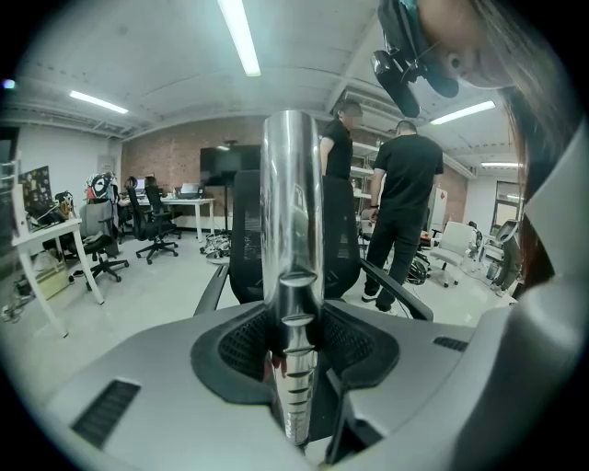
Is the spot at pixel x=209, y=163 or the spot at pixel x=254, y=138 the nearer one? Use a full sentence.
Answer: Of the spot at pixel x=254, y=138 and the spot at pixel x=209, y=163, the one nearer the lens is the spot at pixel x=209, y=163.
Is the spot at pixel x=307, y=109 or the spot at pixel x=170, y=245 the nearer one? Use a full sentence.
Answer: Of the spot at pixel x=170, y=245 and the spot at pixel x=307, y=109, the one nearer the lens is the spot at pixel x=170, y=245.
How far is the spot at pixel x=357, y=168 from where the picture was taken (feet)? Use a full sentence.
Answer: The camera depth at the spot at pixel x=357, y=168 is 7.2 ft.
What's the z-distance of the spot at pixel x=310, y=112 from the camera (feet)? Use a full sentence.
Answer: The spot at pixel x=310, y=112 is at a depth of 8.0 ft.
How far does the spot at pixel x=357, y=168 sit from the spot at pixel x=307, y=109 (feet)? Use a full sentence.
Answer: The spot at pixel x=357, y=168 lies at a distance from the spot at pixel x=307, y=109 of about 5.8 ft.
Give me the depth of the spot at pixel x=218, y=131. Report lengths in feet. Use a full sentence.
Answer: Relative to the camera, the spot at pixel x=218, y=131 sits at a depth of 8.2 ft.
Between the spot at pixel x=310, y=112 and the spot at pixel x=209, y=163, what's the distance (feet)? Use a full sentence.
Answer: The Euclidean distance from the spot at pixel x=310, y=112 to the spot at pixel x=209, y=163 measures 7.6 ft.
